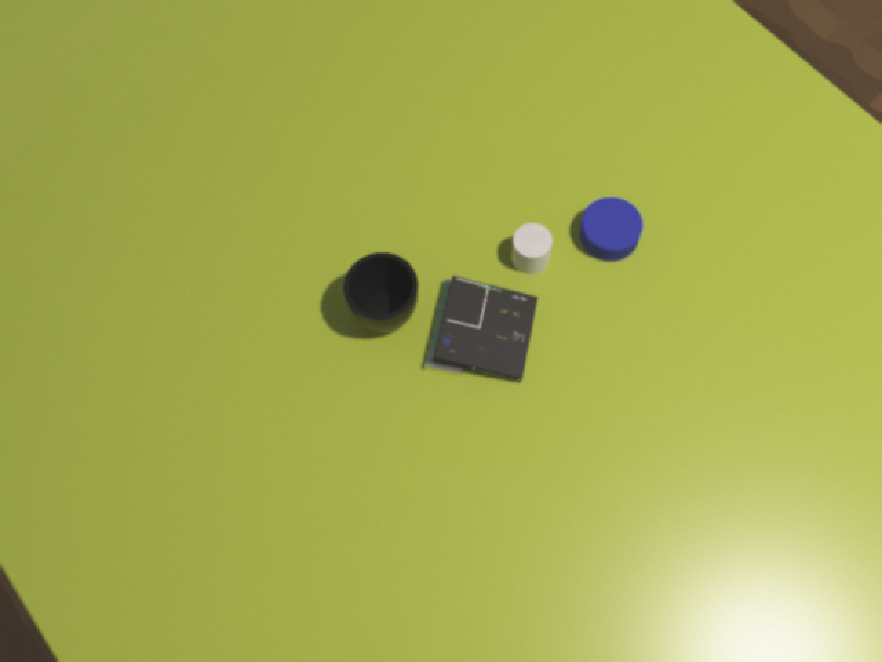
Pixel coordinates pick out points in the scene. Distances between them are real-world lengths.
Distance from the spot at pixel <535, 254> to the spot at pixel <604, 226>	68 millimetres
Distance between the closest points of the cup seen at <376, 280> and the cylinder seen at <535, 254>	88 millimetres
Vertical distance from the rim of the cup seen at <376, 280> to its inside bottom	46 millimetres
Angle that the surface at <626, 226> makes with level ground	0 degrees
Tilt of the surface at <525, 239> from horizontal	0 degrees
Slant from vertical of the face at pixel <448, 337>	81 degrees
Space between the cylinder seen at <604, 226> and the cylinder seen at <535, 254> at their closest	30 millimetres
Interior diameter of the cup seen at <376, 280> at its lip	51 millimetres
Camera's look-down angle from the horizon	67 degrees
